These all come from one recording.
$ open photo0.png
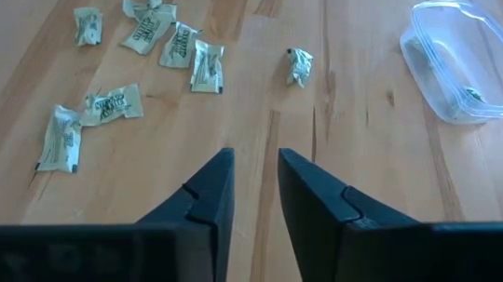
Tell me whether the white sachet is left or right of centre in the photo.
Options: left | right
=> left
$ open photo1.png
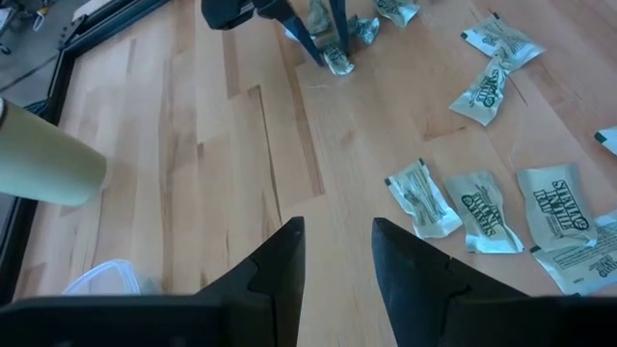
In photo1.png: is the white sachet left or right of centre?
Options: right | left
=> right
